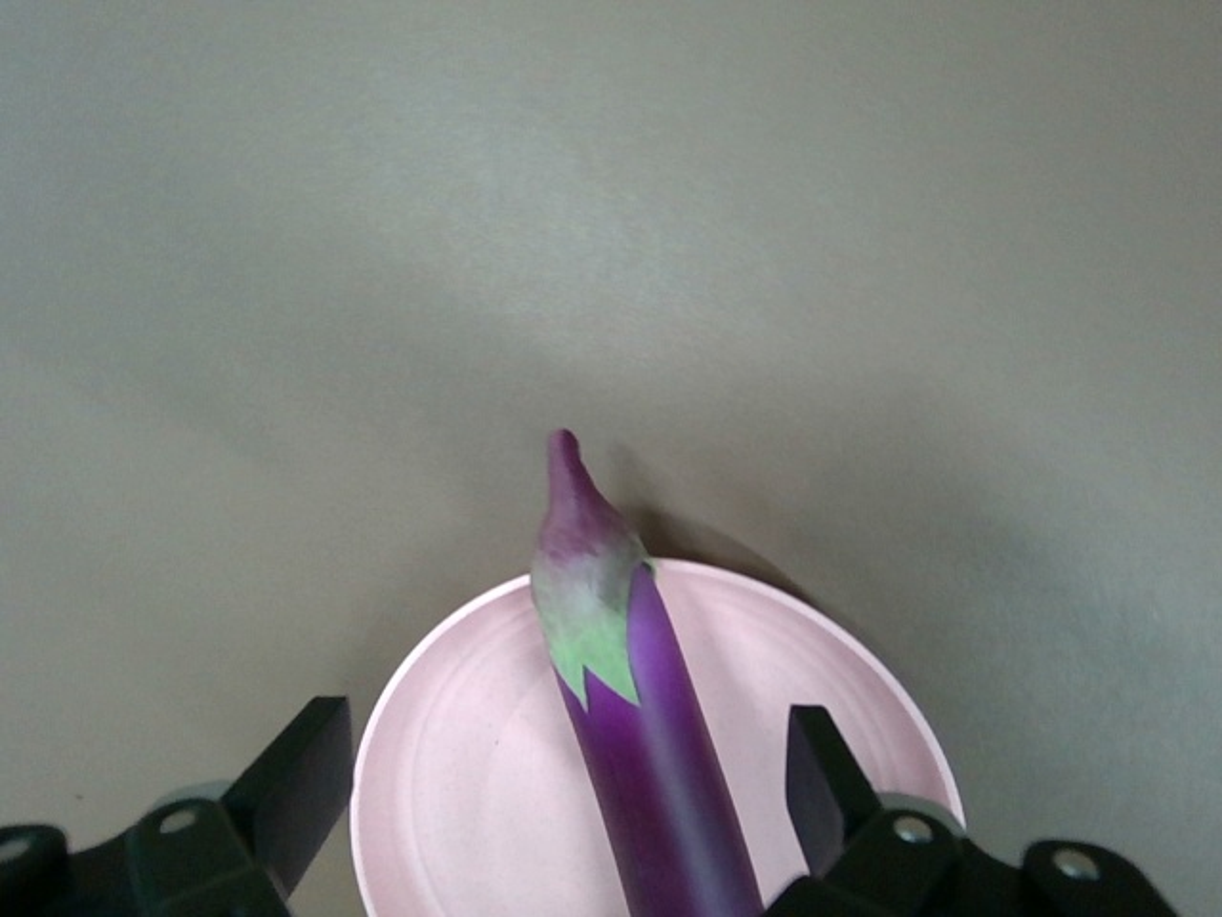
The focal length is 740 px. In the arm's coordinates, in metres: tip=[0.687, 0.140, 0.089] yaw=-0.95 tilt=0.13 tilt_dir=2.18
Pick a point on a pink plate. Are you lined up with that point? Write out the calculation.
Pink plate: at (478, 820)
Going straight down, the gripper lands at: (590, 700)
Gap right in the image: about -0.054 m
Gap up in the image: about -0.073 m
Image right, in the arm's axes = (cos(yaw), sin(yaw)) = (cos(-0.95), sin(-0.95)) = (0.582, -0.813)
Image up, in the arm's axes = (-sin(yaw), cos(yaw)) = (0.813, 0.582)
Move = gap right * image right + gap up * image up = -0.054 * (0.582, -0.813) + (-0.073) * (0.813, 0.582) = (-0.091, 0.001) m
New position = tip + move = (0.687, 0.140) + (-0.091, 0.001) = (0.596, 0.141) m
Distance to move = sqrt((-0.091)^2 + 0.001^2) = 0.091 m
Lined up (within 0.02 m)? 0.091 >= 0.02, so no
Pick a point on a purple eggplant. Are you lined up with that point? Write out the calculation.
Purple eggplant: at (617, 660)
Going straight down, the gripper lands at: (590, 700)
Gap right in the image: about 0.007 m
Gap up in the image: about 0.011 m
Image right, in the arm's axes = (cos(yaw), sin(yaw)) = (cos(-0.95), sin(-0.95)) = (0.582, -0.813)
Image up, in the arm's axes = (-sin(yaw), cos(yaw)) = (0.813, 0.582)
Move = gap right * image right + gap up * image up = 0.007 * (0.582, -0.813) + 0.011 * (0.813, 0.582) = (0.013, 0.001) m
New position = tip + move = (0.687, 0.140) + (0.013, 0.001) = (0.700, 0.141) m
Distance to move = sqrt(0.013^2 + 0.001^2) = 0.013 m
Lined up (within 0.02 m)? 0.013 < 0.02, so yes
